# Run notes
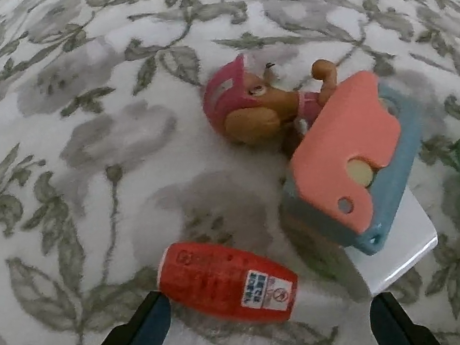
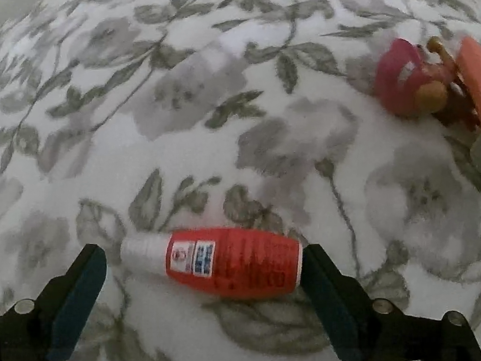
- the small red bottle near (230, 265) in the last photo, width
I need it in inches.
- approx. 1.0 inches
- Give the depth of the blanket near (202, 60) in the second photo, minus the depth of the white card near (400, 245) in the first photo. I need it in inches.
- 2.3 inches
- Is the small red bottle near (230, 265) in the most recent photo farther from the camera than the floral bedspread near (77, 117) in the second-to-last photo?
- no
